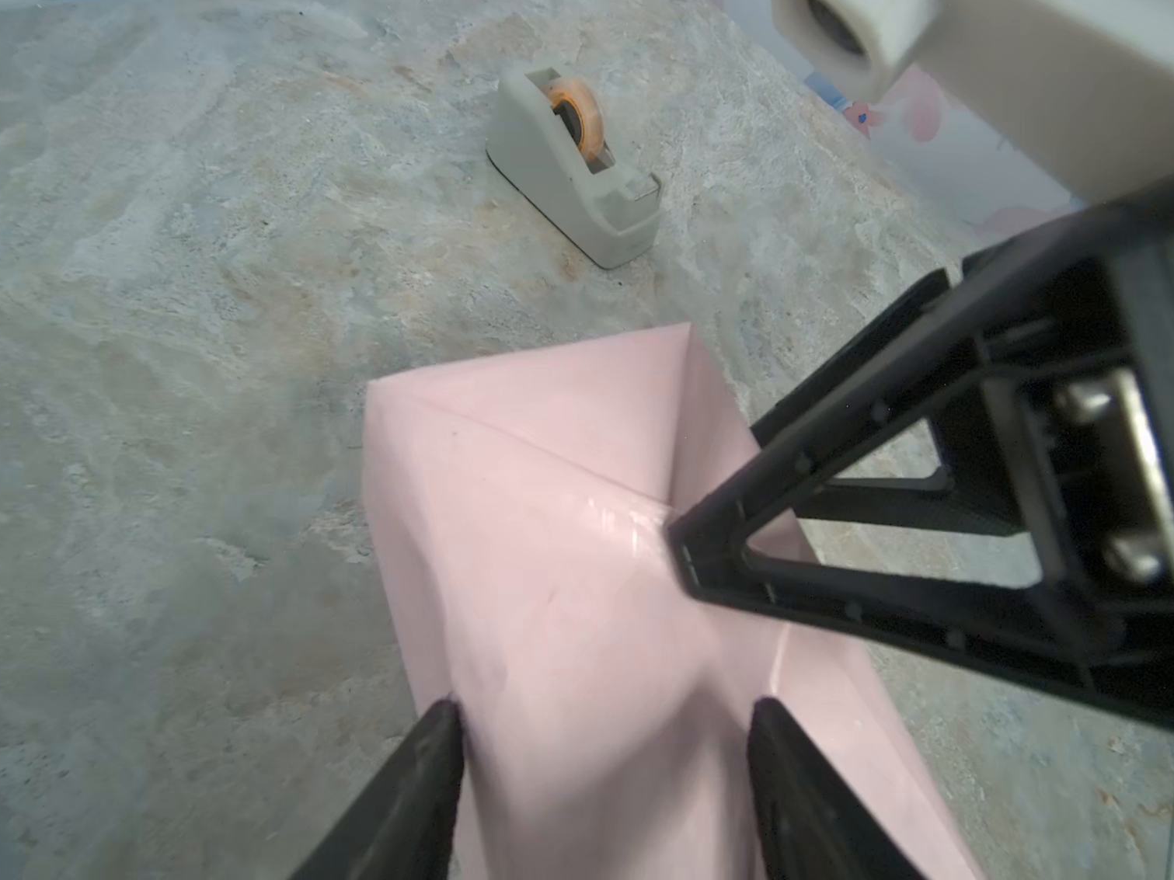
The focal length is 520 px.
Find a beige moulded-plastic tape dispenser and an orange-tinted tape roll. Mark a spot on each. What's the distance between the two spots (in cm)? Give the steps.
Beige moulded-plastic tape dispenser: at (593, 195), depth ≈ 31.0 cm
Orange-tinted tape roll: at (568, 92), depth ≈ 30.3 cm
Difference in the image plane ≈ 5.5 cm
Depth difference = 31.0 − 30.3 = 0.7 cm
Distance = √(difference in the image plane² + depth difference²) = √(5.5² + 0.7²) = 5.5 cm
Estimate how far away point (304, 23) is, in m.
0.35
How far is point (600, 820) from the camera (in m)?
0.08
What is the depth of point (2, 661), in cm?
16.9
